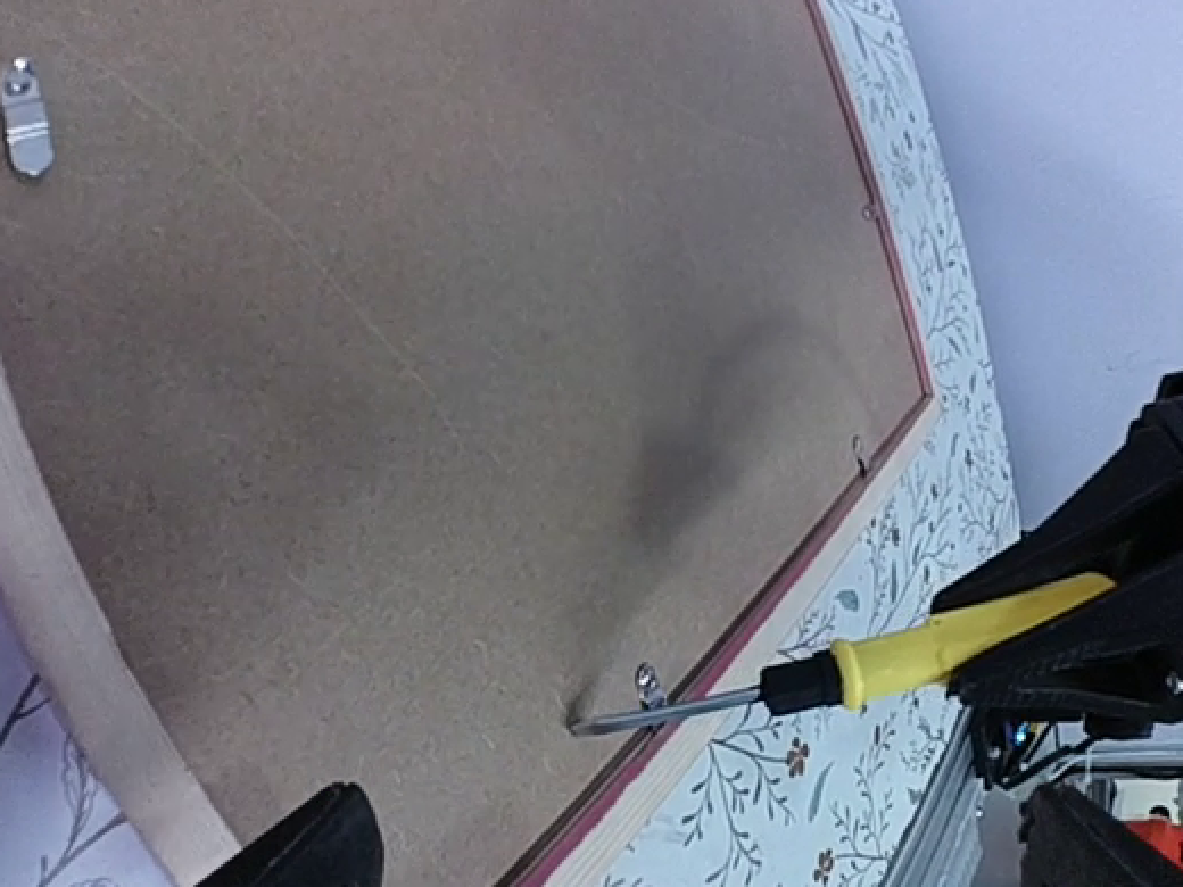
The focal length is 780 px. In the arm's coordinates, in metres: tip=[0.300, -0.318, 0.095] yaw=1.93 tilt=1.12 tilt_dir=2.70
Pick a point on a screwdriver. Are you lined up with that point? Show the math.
Screwdriver: at (856, 674)
Going straight down, the gripper lands at: (372, 761)
Gap right in the image: about 0.091 m
Gap up in the image: about 0.017 m
Image right, in the arm's axes = (cos(yaw), sin(yaw)) = (cos(1.93), sin(1.93)) = (-0.352, 0.936)
Image up, in the arm's axes = (-sin(yaw), cos(yaw)) = (-0.936, -0.352)
Move = gap right * image right + gap up * image up = 0.091 * (-0.352, 0.936) + 0.017 * (-0.936, -0.352) = (-0.048, 0.079) m
New position = tip + move = (0.300, -0.318) + (-0.048, 0.079) = (0.252, -0.239) m
Distance to move = sqrt((-0.048)^2 + 0.079^2) = 0.092 m
Lined up (within 0.02 m)? 0.092 >= 0.02, so no
